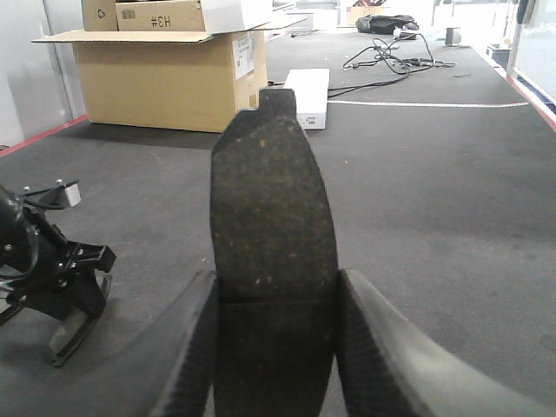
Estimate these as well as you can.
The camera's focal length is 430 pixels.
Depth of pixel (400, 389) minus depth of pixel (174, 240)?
-0.587 meters
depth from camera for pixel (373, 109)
1.254 meters
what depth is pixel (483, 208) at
0.707 meters
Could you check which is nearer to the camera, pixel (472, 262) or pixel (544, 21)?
Pixel (472, 262)
